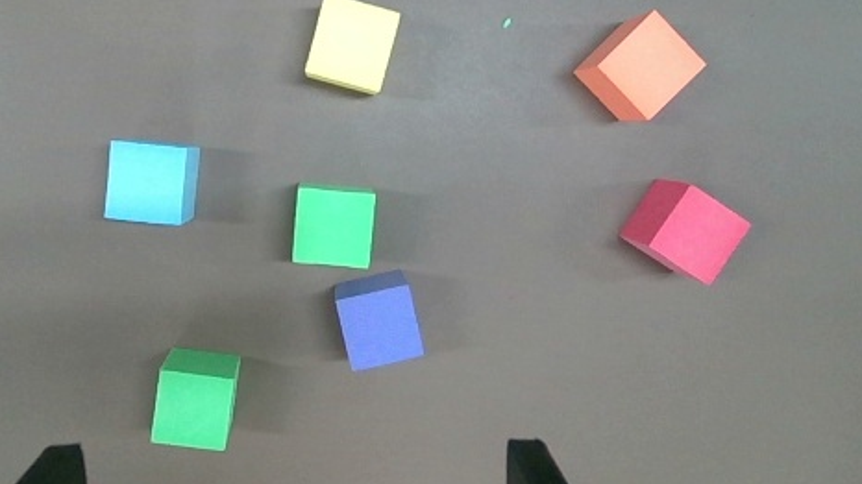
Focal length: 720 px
### do i go right to grab the blue foam cube @ (152, 174)?
no

### How far is the green block @ (198, 381) displaced sideways from the gripper fingers? I need it in mm. Roughly is fine.
Should be 101 mm left.

### What's the remaining forward stroke to the green block @ (198, 381)? I need it in mm. Roughly is fine.
Still 391 mm.

